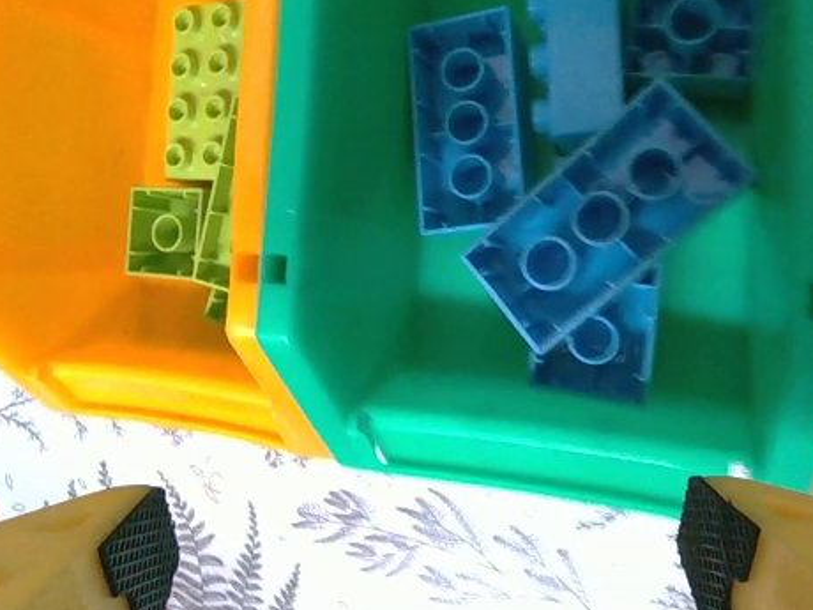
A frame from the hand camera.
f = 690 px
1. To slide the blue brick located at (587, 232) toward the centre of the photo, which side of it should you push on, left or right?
right
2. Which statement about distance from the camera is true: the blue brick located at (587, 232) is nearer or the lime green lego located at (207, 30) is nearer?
the blue brick is nearer
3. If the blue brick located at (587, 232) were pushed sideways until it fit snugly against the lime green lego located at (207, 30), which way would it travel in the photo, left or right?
left
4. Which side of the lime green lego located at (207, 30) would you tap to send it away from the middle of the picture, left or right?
right
